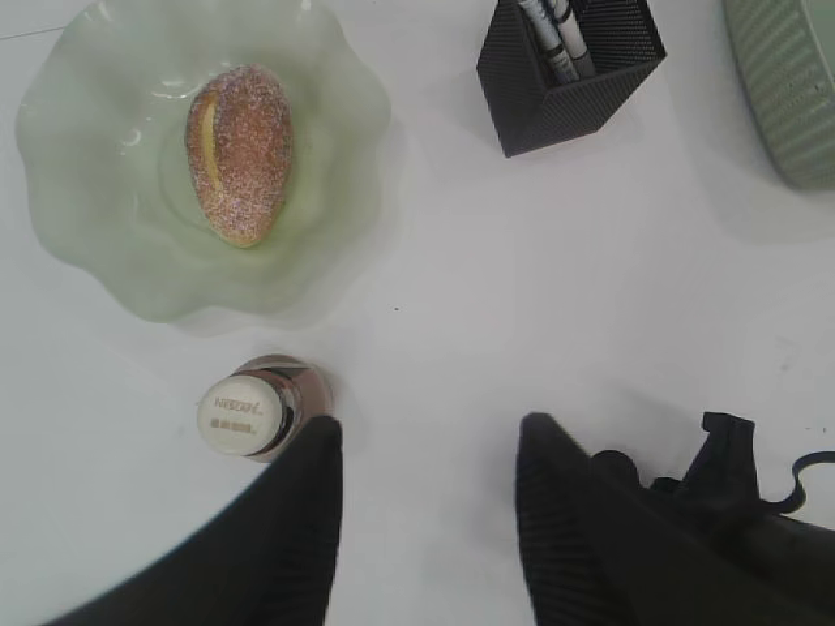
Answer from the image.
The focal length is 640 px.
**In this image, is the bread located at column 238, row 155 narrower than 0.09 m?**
Yes

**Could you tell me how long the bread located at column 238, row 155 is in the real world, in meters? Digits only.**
0.112

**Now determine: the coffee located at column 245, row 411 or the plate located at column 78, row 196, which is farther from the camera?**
plate

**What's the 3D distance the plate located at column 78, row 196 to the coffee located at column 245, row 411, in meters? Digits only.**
0.220

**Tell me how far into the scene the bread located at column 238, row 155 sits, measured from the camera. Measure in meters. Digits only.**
0.376

